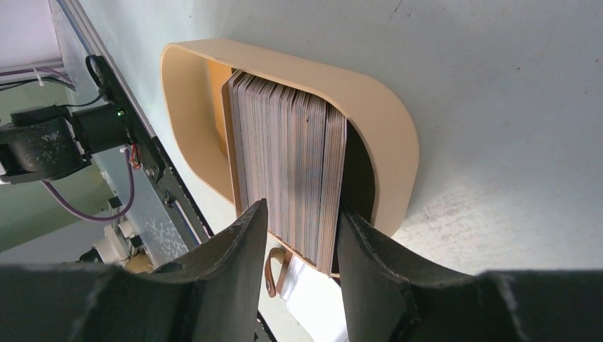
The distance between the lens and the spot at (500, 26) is 0.106 meters.
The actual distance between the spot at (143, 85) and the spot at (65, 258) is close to 1.881 meters.
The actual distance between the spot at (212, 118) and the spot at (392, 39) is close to 0.170 meters.
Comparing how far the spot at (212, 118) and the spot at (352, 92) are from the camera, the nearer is the spot at (352, 92).
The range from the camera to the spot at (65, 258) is 1.729 meters.
